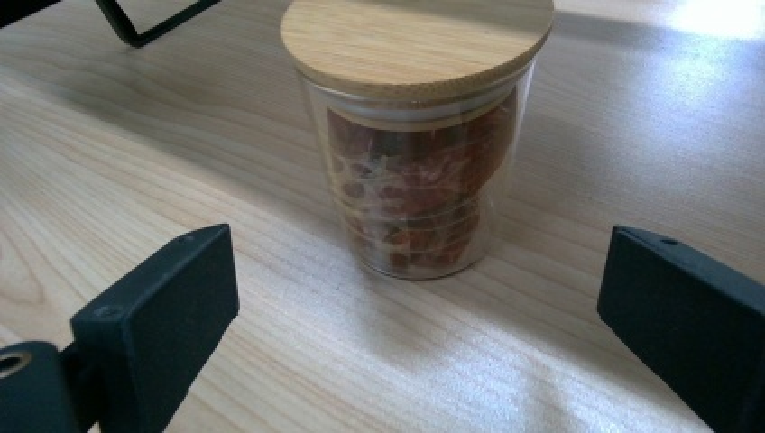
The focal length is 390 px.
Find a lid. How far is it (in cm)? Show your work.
Location: (377, 49)
Opposite edges: (287, 49), (538, 49)
Span in pixels = 538 - 287 = 251 px
Physical span ~ 5.5 cm
Depth = focal length * physical span / span in pixels = 390 * 5.5 / 251 = 8.5 cm
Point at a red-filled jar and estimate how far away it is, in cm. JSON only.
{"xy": [415, 67], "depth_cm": 8.0}
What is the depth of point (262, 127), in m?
0.202
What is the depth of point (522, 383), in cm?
11.5
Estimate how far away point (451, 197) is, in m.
0.107
